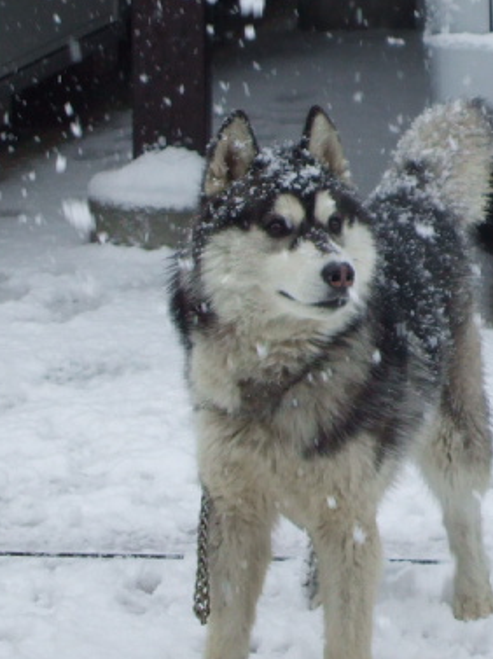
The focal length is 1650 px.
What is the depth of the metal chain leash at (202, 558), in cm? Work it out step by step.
Opposite edges: (202, 491), (202, 624)
Real span ≈ 28.1 cm
Apparent span = 624 - 491 = 133 px
Distance from the camera = focal length × real span / apparent span = 1650 × 28.1 / 133 = 348.6 cm
